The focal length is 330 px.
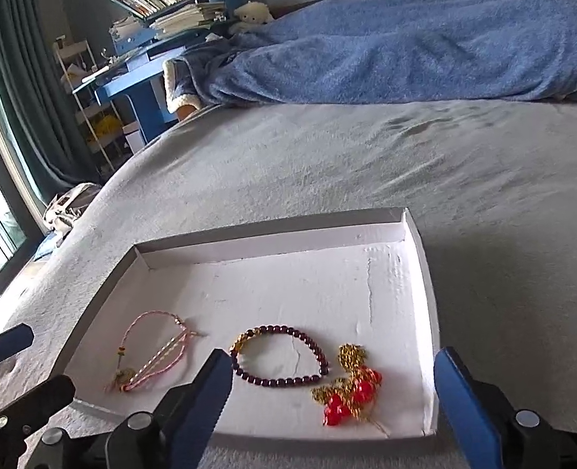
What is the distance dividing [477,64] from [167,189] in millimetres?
762

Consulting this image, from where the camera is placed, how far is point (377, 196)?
1.210 ft

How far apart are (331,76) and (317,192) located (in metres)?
0.564

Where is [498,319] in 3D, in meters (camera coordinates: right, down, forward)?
(0.145, 0.057, 0.191)

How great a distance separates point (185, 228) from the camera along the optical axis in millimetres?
427

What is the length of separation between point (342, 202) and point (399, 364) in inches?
8.79

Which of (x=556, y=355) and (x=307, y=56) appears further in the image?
(x=307, y=56)

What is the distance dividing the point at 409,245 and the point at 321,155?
28.1 cm

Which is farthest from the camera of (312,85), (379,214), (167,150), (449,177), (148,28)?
(148,28)

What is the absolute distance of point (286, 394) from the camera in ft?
0.632

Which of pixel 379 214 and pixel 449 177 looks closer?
pixel 379 214

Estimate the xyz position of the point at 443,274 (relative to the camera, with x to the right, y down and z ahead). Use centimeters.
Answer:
(12.4, 3.0, 24.3)

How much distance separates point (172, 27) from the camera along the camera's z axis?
105.7cm

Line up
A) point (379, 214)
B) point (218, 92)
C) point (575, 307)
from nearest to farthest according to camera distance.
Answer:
1. point (575, 307)
2. point (379, 214)
3. point (218, 92)

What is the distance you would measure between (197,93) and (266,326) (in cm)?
90.1

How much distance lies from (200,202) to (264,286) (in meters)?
0.241

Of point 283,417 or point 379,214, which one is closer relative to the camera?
point 283,417

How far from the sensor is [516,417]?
0.059 m

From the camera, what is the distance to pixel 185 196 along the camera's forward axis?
51.4 cm

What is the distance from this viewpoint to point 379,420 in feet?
0.525

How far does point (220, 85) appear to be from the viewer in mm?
918

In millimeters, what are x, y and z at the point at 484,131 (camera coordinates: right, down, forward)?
(319, -183, 464)

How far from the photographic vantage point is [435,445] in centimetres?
13.9
